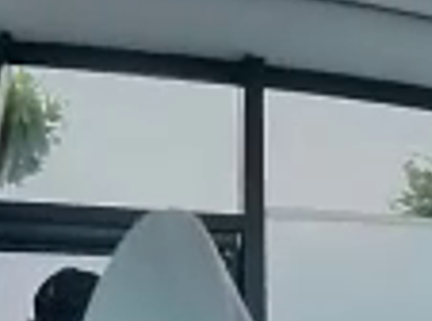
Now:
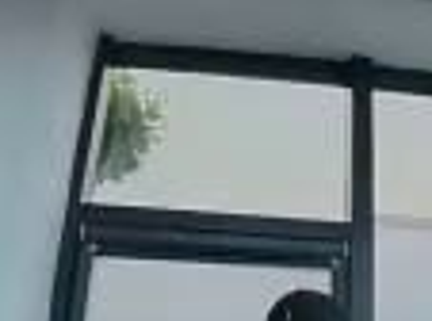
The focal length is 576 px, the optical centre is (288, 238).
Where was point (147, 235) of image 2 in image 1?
[45, 229]
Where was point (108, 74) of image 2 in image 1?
[6, 72]
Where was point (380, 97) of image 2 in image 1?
[271, 95]
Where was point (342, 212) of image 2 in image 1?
[235, 205]
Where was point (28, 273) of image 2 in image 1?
out of view
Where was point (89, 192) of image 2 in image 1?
out of view
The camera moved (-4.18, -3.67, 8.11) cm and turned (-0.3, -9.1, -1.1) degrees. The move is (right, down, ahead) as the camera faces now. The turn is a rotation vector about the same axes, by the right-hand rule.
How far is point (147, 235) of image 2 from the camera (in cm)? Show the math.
Match in image 1: (45, 229)
Lens distortion: too large to triangulate
Estimated depth ≈ 176.5 cm
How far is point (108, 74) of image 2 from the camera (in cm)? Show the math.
Match in image 1: (6, 72)
Lens distortion: too large to triangulate
Estimated depth ≈ 195.4 cm
